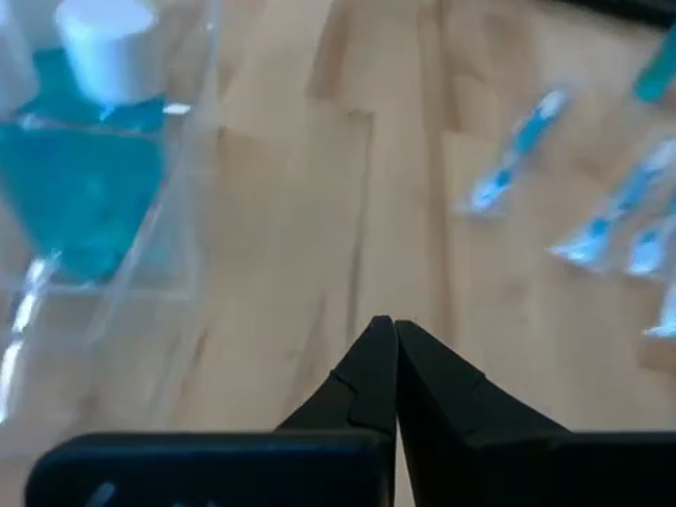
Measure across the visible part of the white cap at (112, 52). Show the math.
Physical span ≈ 2.1 cm
Endpoints: (68, 52), (162, 52)
Span in pixels = 162 - 68 = 94 px
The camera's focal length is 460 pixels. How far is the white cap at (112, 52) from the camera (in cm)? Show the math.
Depth = focal length · physical span / span in pixels = 460 · 2.1 / 94 = 10.3 cm
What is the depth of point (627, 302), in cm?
20.2
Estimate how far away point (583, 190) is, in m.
0.251
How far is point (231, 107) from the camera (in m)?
0.221
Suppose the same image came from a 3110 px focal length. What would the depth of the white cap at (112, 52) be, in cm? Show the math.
Depth = focal length · physical span / span in pixels = 3110 · 2.1 / 94 = 69.5 cm
